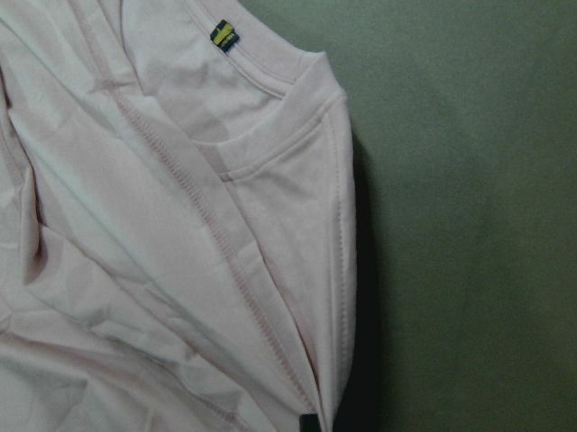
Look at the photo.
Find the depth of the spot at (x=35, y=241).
Approximately 0.251 m.
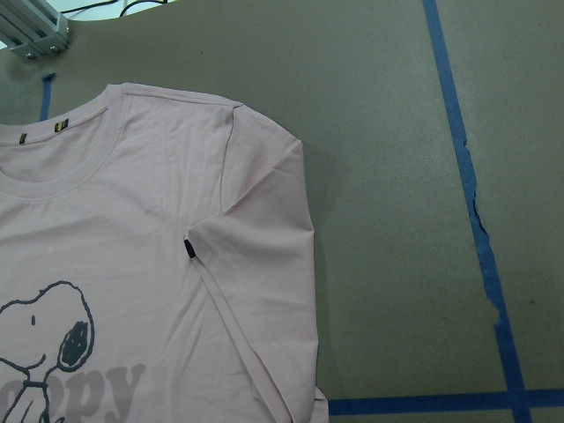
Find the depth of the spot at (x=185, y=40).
Approximately 0.416 m.
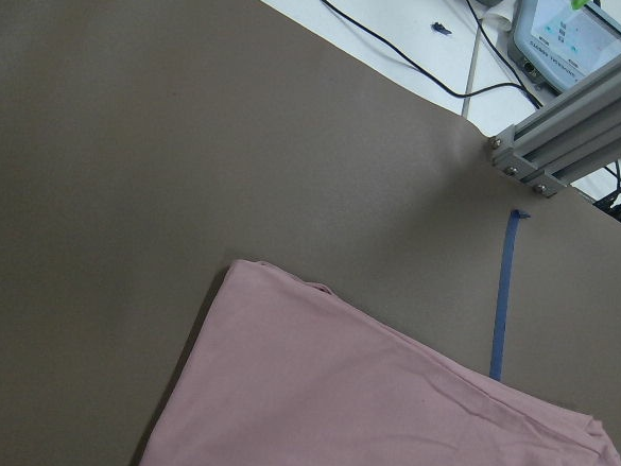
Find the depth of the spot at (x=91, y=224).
Approximately 0.266 m.
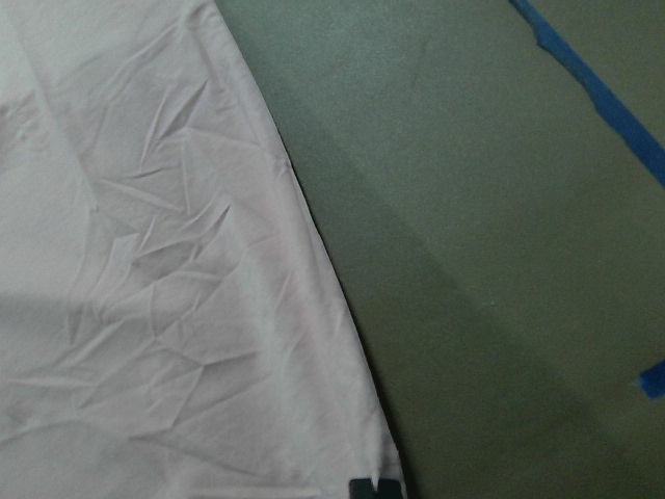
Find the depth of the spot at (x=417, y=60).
Approximately 0.233 m.
